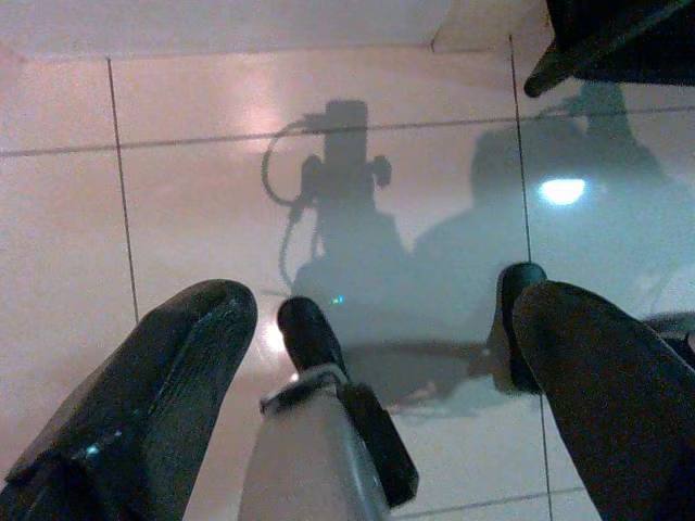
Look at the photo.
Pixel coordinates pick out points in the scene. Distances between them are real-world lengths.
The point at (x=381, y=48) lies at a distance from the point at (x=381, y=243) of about 274 millimeters.
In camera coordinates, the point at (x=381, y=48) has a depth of 615 millimeters.
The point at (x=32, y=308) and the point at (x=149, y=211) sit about 201 millimeters from each other.
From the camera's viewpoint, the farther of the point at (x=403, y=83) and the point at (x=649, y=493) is the point at (x=403, y=83).
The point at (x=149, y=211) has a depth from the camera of 598 millimeters.
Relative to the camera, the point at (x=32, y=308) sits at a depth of 585 millimeters.
